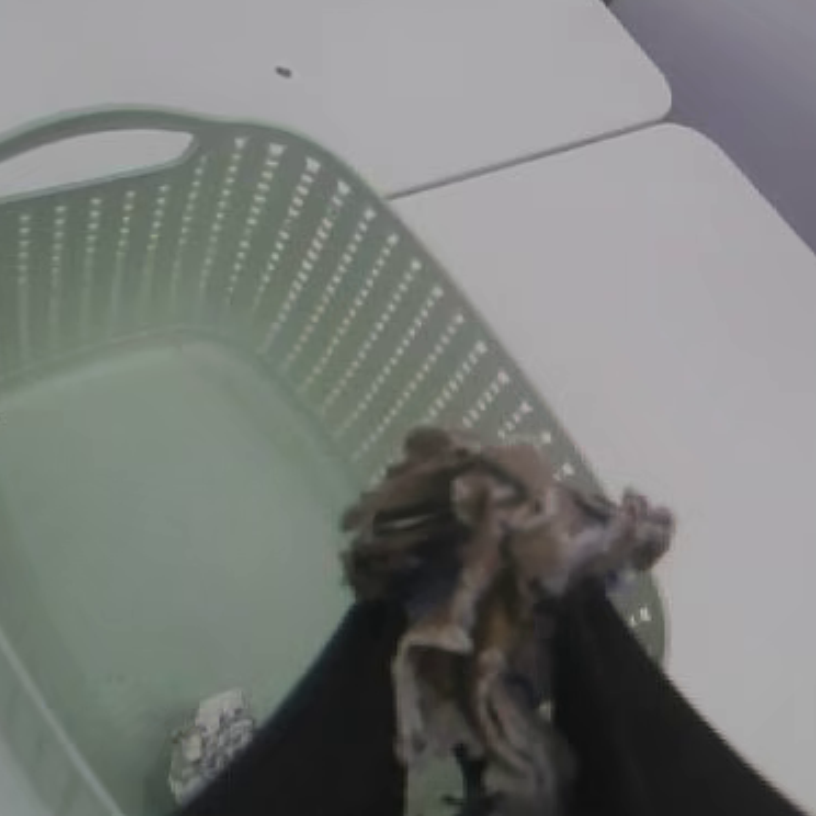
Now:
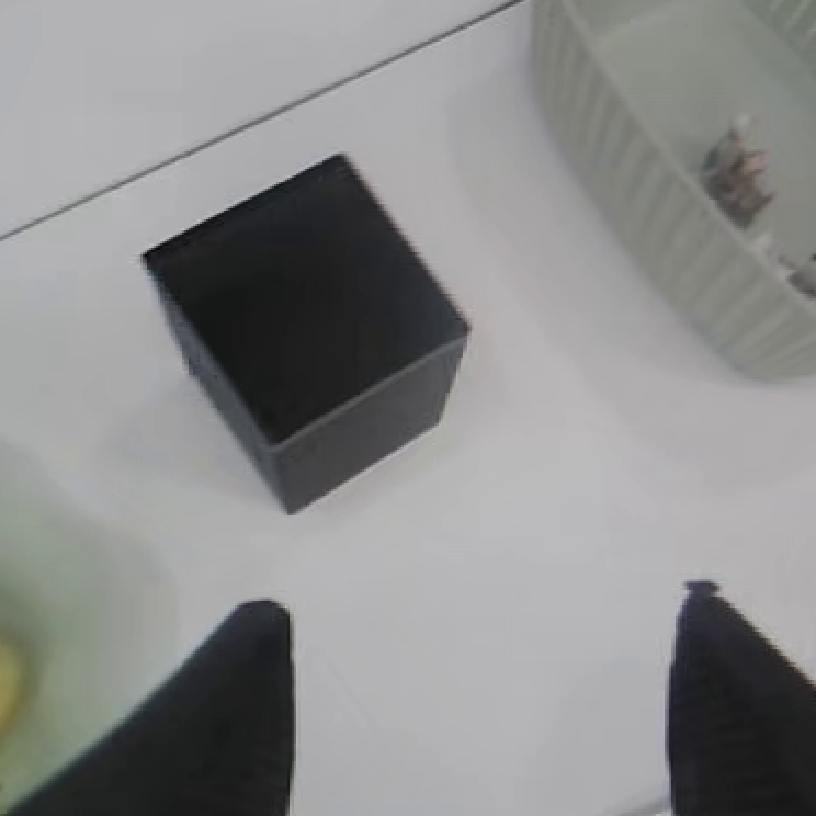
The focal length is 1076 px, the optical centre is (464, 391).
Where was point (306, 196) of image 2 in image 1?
out of view
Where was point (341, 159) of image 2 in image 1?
out of view
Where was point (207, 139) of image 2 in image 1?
out of view
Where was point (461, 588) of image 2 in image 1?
out of view
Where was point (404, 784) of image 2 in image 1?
out of view
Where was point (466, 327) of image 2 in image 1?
out of view
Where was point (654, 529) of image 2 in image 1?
out of view
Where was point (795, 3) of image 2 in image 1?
[310, 364]
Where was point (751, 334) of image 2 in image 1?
out of view
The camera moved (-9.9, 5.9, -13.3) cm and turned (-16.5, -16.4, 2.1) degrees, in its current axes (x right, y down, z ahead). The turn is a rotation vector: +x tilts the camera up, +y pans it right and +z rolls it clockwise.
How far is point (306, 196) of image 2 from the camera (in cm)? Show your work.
In image 1: out of view, so can't triangulate
Depth: about 33.2 cm
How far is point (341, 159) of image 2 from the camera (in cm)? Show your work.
In image 1: out of view, so can't triangulate
Depth: about 33.6 cm
